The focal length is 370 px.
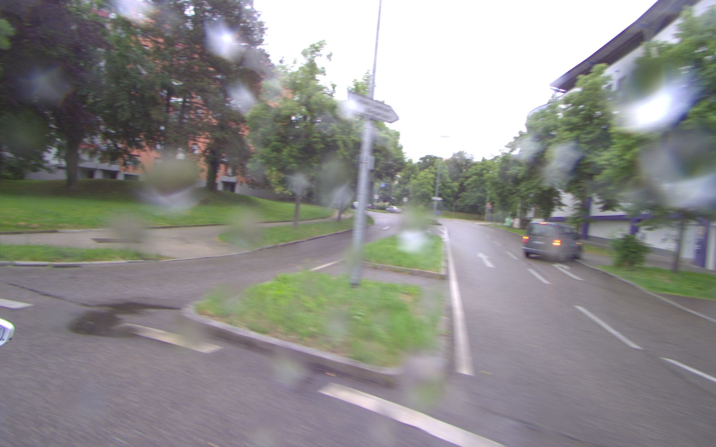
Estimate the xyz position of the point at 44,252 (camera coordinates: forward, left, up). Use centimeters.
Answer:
(860, 735, -42)

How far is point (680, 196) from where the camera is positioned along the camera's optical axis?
1373 centimetres

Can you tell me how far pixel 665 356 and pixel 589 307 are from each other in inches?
126

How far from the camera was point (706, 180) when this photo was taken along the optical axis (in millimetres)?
12047

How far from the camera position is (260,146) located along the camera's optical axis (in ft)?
62.3

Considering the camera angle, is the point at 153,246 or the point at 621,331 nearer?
the point at 621,331

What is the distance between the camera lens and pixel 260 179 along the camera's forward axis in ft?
111

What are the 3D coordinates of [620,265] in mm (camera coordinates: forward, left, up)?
(15927, -11301, -1316)

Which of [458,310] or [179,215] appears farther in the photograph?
[179,215]

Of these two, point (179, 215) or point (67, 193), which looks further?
point (67, 193)

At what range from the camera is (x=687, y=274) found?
15866 mm

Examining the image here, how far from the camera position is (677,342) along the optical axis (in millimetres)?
6479

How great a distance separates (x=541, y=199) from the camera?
3528cm

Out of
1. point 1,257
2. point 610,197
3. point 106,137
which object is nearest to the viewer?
point 1,257

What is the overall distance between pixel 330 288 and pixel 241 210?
2452 centimetres

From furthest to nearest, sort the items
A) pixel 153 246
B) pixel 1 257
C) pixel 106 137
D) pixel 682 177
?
1. pixel 106 137
2. pixel 682 177
3. pixel 153 246
4. pixel 1 257

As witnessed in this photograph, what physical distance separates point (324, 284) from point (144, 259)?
21.2ft

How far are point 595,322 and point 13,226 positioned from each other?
1603 cm

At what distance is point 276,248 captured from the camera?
50.1 feet

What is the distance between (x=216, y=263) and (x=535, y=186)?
3034 cm

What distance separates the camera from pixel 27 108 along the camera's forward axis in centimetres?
1896

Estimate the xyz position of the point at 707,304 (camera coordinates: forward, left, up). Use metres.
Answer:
(10.70, -10.11, -1.98)

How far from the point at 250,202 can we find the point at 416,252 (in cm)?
2673
